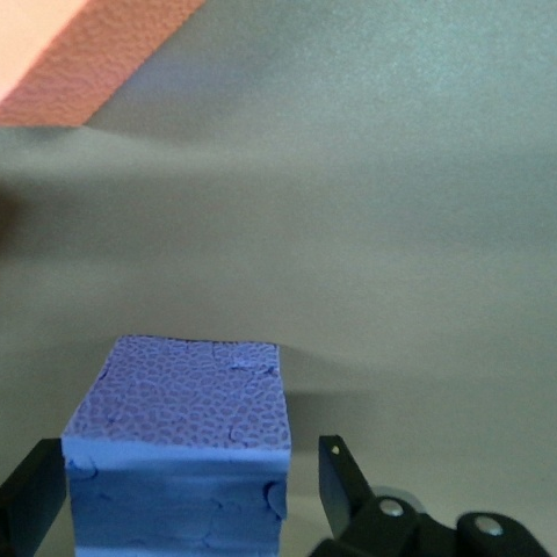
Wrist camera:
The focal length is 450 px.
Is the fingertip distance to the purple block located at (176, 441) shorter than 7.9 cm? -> yep
